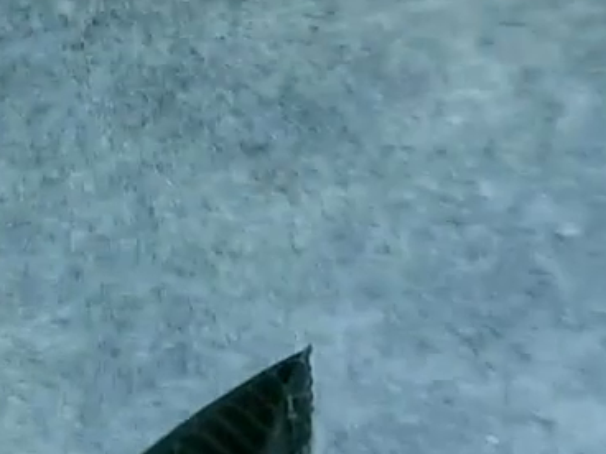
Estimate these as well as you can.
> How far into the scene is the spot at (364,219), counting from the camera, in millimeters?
187 millimeters
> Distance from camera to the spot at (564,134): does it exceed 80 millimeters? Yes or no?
yes
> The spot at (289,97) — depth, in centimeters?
18.1 centimeters
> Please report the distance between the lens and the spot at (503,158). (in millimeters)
176 millimeters
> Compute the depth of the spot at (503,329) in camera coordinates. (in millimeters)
189 millimeters
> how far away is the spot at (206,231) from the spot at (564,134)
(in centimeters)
9.2 centimeters
